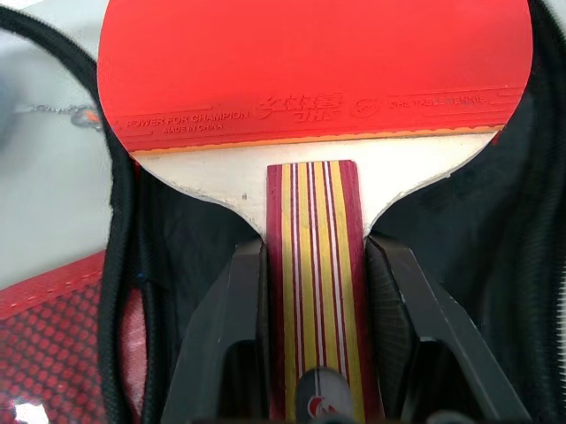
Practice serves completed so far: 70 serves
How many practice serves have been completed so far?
So far, 70 serves have been completed.
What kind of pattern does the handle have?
Lengthwise stripes in dark red, yellow and white
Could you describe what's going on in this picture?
A table tennis paddle with a red rubber face is held by its striped handle between two dark gripper fingers. Behind it is what looks like an open bag with a black lining and dark edging. Some pale material and a patch of red mesh show at the left.
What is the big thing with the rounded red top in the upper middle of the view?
It is a table tennis paddle.
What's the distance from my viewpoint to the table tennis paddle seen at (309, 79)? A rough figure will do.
Approx. 10 cm.
